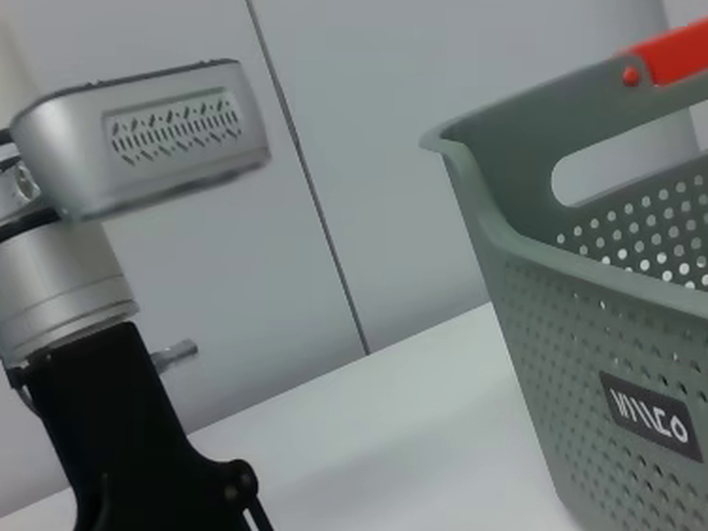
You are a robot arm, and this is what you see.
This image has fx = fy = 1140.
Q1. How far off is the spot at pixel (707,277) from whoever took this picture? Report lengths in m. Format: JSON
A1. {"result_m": 0.612}

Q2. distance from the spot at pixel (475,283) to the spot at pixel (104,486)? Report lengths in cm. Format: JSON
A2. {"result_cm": 51.0}

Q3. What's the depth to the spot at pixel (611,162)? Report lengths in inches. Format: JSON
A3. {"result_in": 36.0}

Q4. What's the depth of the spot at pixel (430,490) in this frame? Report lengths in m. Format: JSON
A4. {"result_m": 0.626}

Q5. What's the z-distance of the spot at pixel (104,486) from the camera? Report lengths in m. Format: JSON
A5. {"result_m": 0.436}

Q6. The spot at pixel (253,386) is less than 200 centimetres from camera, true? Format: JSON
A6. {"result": true}

